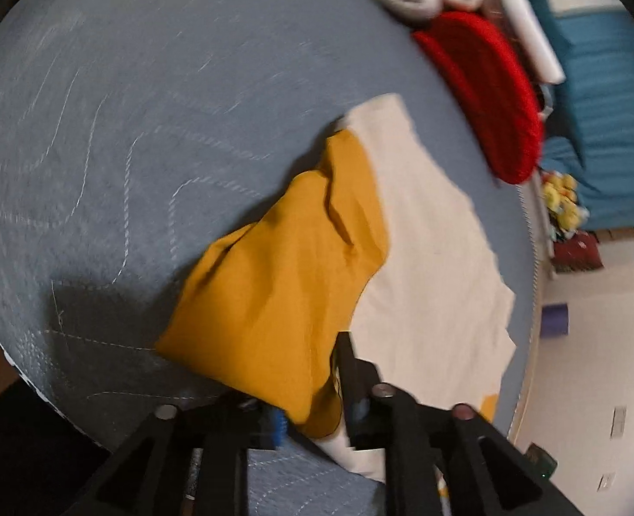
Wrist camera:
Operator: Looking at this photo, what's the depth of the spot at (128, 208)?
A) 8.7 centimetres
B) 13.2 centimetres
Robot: B
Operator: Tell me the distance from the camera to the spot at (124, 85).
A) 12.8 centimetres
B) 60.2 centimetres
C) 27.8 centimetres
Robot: A
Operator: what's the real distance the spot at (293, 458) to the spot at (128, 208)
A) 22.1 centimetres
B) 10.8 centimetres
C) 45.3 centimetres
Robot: A
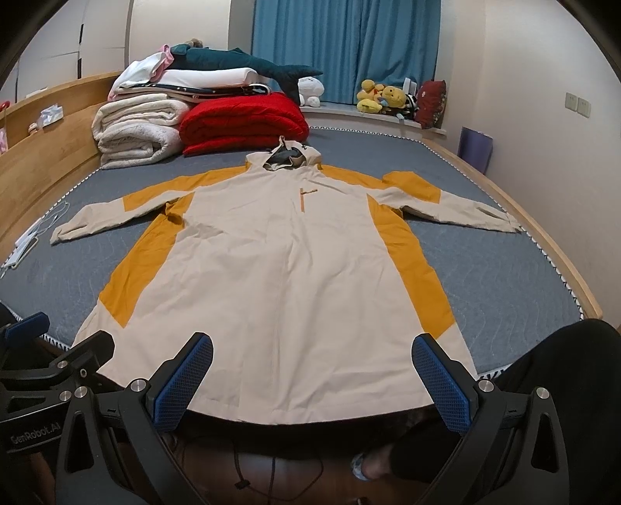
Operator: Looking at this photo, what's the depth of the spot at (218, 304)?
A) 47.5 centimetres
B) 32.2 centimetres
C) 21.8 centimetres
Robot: B
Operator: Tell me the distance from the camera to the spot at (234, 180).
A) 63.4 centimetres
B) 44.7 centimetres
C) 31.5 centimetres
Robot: A
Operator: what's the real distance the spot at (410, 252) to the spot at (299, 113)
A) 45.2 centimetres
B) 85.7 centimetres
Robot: B
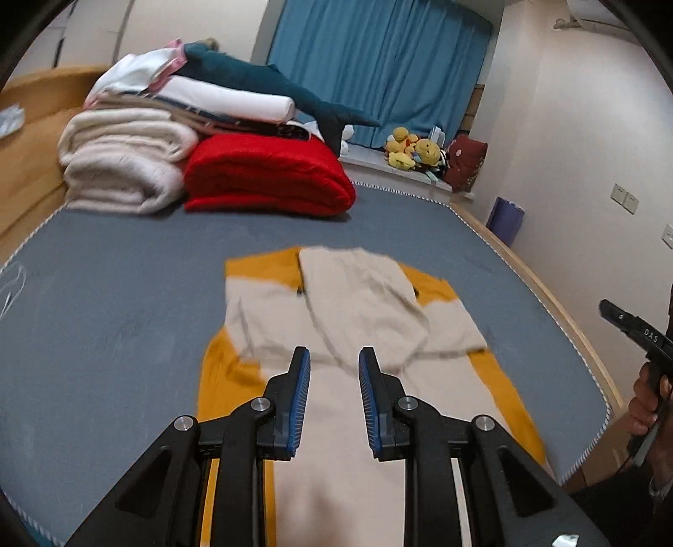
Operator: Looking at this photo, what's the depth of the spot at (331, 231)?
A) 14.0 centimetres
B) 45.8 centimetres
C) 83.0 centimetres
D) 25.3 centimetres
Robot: C
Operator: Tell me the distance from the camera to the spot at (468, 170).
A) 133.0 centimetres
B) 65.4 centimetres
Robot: A
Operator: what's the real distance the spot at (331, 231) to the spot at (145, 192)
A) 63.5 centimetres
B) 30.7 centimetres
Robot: A
